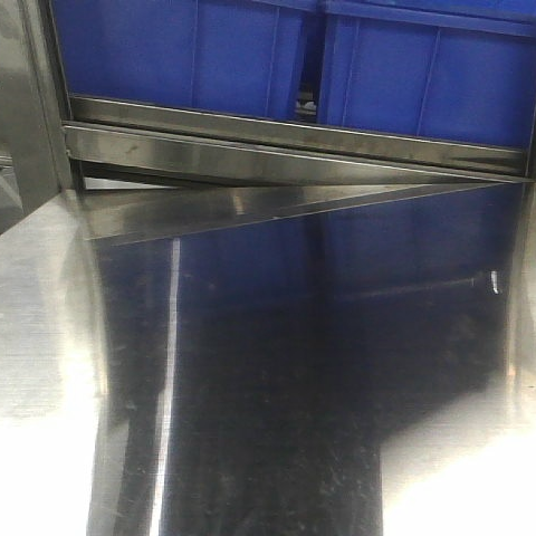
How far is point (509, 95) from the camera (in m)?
0.707
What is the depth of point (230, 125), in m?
0.689
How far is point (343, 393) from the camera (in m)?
0.300
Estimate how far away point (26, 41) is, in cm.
60.7
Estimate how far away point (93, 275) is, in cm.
74.4
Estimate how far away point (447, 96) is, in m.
0.712
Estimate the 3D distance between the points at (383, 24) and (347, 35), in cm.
4.5
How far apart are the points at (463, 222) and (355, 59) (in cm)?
26.5
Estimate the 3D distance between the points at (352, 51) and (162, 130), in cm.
25.7
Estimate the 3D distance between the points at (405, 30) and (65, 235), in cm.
49.4
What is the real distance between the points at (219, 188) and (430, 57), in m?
0.326
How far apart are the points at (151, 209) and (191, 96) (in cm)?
17.1
